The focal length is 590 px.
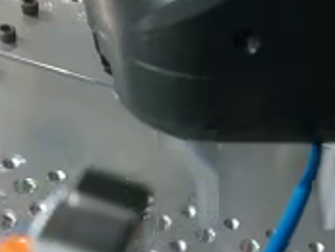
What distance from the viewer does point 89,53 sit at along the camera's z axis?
0.34 metres

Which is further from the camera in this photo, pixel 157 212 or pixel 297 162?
pixel 297 162

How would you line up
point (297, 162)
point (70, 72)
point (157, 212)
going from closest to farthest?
1. point (157, 212)
2. point (297, 162)
3. point (70, 72)

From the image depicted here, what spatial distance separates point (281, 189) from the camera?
0.921 ft

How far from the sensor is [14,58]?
0.32m

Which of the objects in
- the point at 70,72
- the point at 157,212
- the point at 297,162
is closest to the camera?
the point at 157,212

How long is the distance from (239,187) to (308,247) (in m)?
0.04

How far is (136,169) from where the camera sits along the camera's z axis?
277mm

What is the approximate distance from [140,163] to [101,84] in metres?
0.06

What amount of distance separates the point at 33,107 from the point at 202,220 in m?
0.10

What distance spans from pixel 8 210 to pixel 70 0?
165 mm

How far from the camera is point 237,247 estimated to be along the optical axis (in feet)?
0.82

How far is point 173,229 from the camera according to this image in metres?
0.25

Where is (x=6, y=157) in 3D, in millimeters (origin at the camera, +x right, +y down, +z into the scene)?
(-70, 15, 269)

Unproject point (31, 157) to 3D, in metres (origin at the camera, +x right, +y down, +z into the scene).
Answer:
(-0.060, 0.015, 0.272)

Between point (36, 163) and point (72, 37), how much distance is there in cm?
10.0

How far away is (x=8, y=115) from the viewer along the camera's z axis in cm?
29.0

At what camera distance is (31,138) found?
0.28m

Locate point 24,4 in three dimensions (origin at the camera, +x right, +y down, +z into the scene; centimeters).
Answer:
(-7.9, -6.7, 35.0)

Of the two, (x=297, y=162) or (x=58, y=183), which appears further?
(x=297, y=162)

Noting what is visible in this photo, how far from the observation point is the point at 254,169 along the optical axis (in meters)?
0.29

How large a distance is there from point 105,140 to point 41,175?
37 mm
